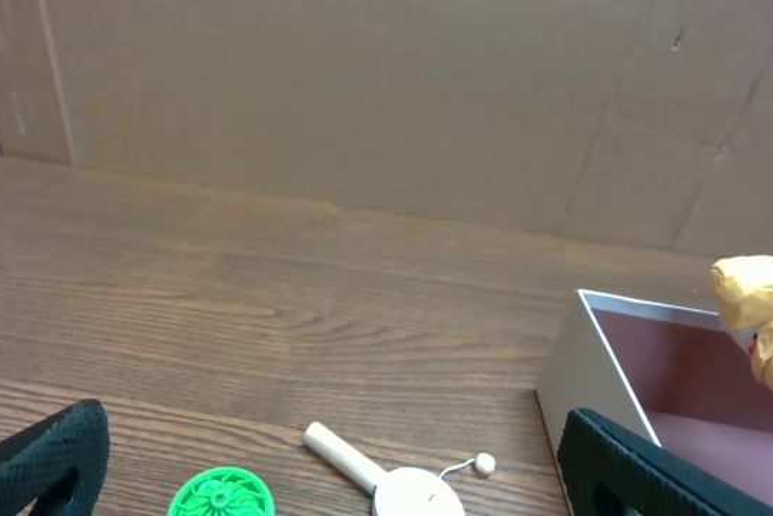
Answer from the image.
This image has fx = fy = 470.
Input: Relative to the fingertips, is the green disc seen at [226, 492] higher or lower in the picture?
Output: Lower
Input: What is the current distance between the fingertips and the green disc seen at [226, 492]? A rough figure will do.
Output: Roughly 17 cm
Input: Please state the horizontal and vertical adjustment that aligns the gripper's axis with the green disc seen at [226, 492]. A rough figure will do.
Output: Left 6 cm and down 14 cm
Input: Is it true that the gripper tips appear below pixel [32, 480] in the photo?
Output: No
